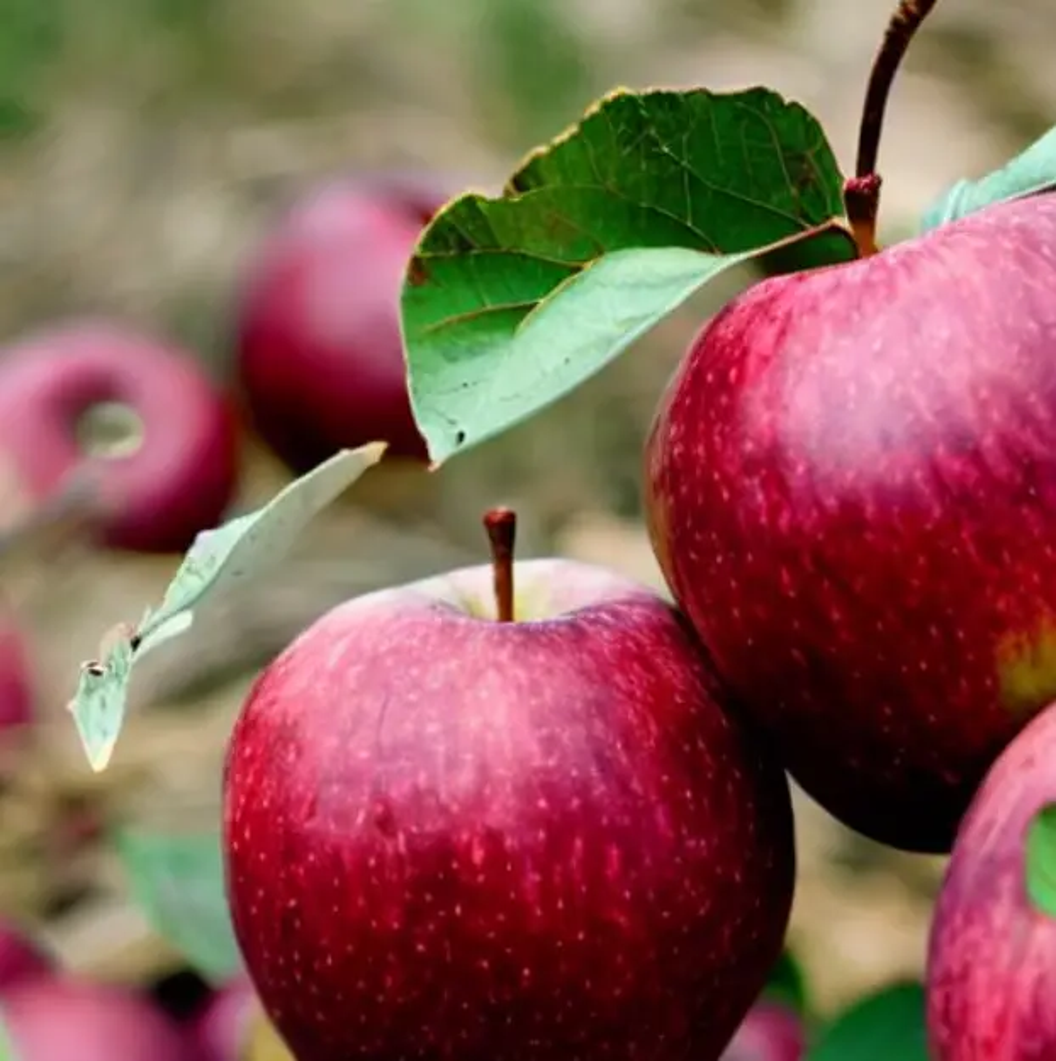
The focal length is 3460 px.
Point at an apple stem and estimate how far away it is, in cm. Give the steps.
Pixel: (501, 557)
Opposite edges: (499, 508), (505, 622)
Apparent size = sqrt((505 - 499)^2 + (622 - 508)^2) = 114 px
Physical size ≈ 1.6 cm
Distance = focal length * physical size / apparent size = 3460 * 1.6 / 114 = 48.6 cm
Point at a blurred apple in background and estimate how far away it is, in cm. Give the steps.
Pixel: (333, 321)
Opposite edges: (306, 471), (357, 179)
Apparent size = sqrt((357 - 306)^2 + (471 - 179)^2) = 296 px
Physical size ≈ 8.3 cm
Distance = focal length * physical size / apparent size = 3460 * 8.3 / 296 = 97.0 cm
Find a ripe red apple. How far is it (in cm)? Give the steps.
Pixel: (505, 829)
Opposite edges: (224, 788), (790, 870)
Apparent size = sqrt((790 - 224)^2 + (870 - 788)^2) = 572 px
Physical size ≈ 7.3 cm
Distance = focal length * physical size / apparent size = 3460 * 7.3 / 572 = 44.2 cm
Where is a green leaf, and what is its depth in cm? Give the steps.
Pixel: (603, 248)
Opposite edges: (410, 374), (810, 116)
Apparent size = sqrt((810 - 410)^2 + (374 - 116)^2) = 476 px
Physical size ≈ 6.0 cm
Distance = focal length * physical size / apparent size = 3460 * 6.0 / 476 = 43.6 cm
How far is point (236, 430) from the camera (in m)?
1.009
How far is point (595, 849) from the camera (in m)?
0.438
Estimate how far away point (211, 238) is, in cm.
117.4
